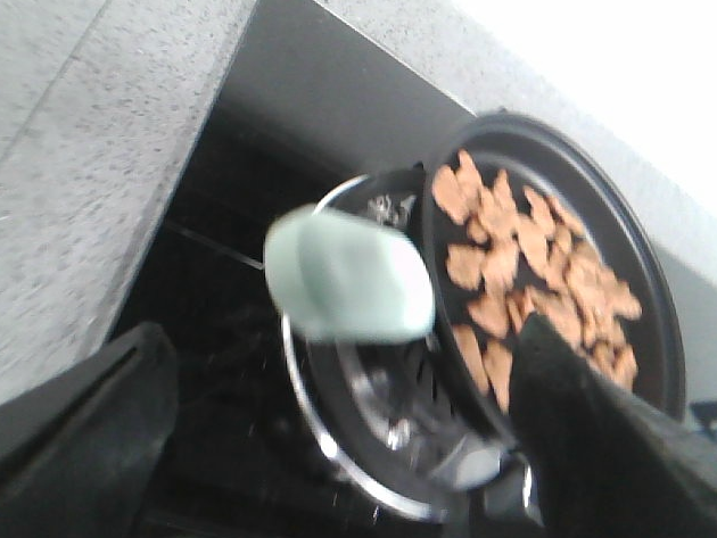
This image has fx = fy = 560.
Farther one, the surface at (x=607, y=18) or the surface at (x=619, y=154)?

the surface at (x=619, y=154)

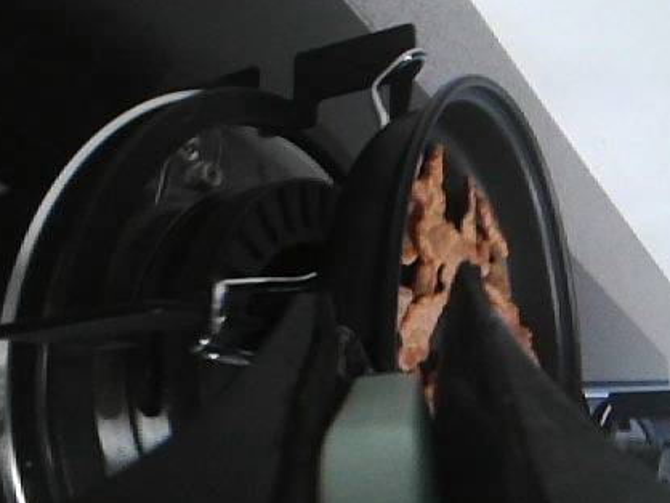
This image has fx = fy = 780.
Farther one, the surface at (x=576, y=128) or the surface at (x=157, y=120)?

the surface at (x=576, y=128)

